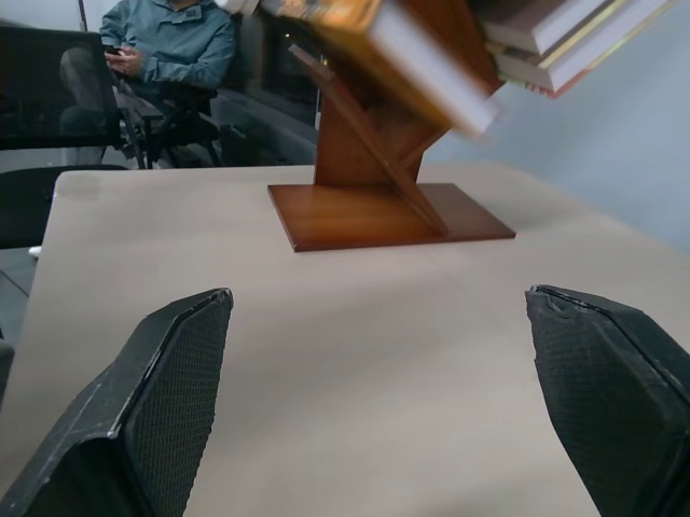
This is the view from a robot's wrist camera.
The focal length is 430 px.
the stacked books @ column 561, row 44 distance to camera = 36 cm
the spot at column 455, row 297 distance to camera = 41 cm
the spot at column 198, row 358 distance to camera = 8 cm
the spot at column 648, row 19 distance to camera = 36 cm
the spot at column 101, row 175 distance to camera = 58 cm
